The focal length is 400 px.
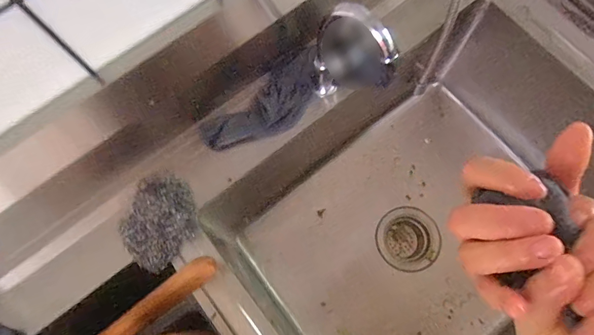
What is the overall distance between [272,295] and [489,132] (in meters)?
0.48

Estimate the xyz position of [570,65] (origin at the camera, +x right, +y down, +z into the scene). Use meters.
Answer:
(0.354, -0.132, 0.519)

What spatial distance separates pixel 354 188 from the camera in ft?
2.40

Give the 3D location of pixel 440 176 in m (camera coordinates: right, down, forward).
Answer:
(0.263, 0.016, 0.738)

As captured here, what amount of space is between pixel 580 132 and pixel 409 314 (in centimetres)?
52.1

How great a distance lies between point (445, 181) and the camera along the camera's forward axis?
0.74 m

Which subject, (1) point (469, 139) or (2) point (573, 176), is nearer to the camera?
(2) point (573, 176)

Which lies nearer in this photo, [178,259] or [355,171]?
[178,259]

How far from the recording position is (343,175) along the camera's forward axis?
0.73 m

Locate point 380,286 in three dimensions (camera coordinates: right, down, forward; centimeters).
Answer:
(14.5, 20.6, 69.8)

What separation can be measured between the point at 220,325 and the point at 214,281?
0.158ft

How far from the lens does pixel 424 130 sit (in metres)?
0.75

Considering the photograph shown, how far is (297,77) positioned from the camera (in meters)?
0.51

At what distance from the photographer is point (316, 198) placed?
730 millimetres

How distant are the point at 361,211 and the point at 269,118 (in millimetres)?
306

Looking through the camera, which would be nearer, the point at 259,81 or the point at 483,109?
the point at 259,81

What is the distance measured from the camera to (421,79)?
0.67 meters

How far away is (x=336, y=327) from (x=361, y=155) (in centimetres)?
30.3

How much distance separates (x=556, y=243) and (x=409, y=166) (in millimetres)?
540

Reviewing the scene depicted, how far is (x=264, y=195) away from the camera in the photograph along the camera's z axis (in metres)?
0.71

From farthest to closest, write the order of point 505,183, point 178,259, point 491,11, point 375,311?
point 375,311 > point 491,11 > point 178,259 > point 505,183

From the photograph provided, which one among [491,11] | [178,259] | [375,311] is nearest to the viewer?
[178,259]

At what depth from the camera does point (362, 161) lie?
73.8cm
